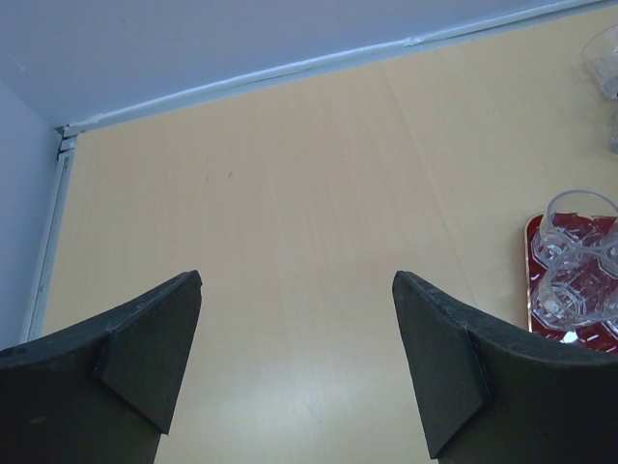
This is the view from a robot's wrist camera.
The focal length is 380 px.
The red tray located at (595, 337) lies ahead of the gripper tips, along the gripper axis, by 6.4 cm.
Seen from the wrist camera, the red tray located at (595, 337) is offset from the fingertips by 27.0 cm to the right.
